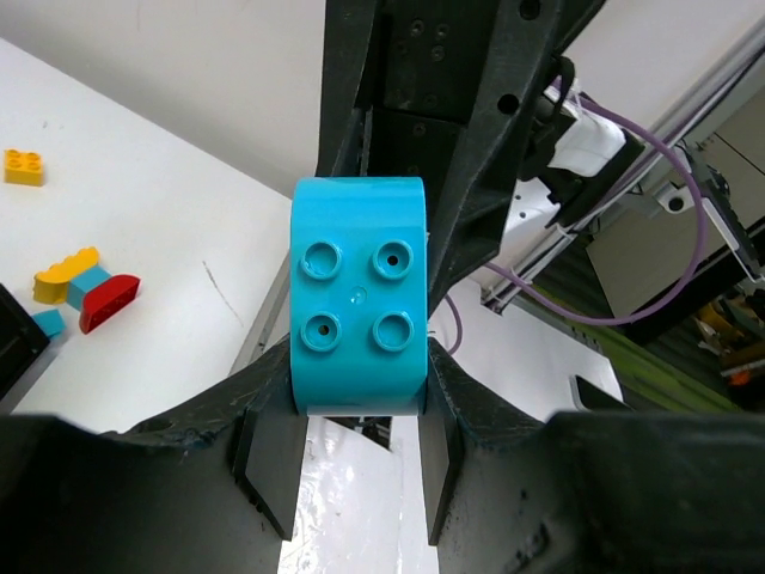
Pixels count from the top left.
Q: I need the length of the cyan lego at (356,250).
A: 5.7 centimetres.
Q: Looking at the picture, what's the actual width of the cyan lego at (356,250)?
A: 3.1 centimetres.
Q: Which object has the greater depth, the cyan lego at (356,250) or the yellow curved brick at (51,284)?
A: The yellow curved brick.
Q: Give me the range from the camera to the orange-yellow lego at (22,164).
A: 49.3 centimetres.
